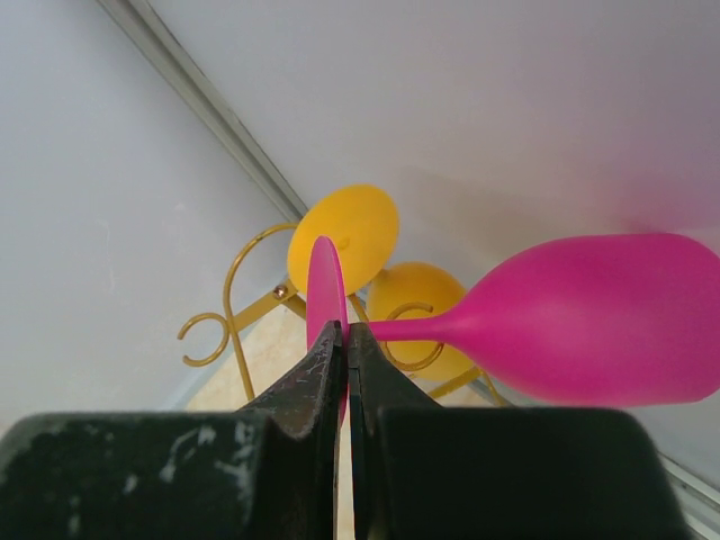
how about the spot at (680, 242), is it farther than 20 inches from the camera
No
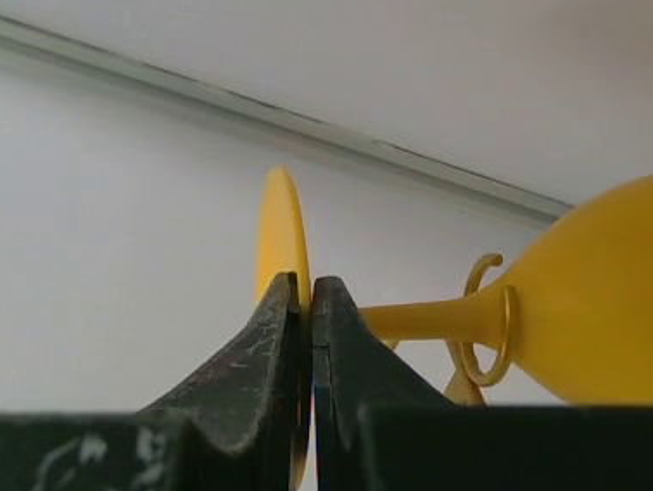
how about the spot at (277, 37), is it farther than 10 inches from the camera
Yes
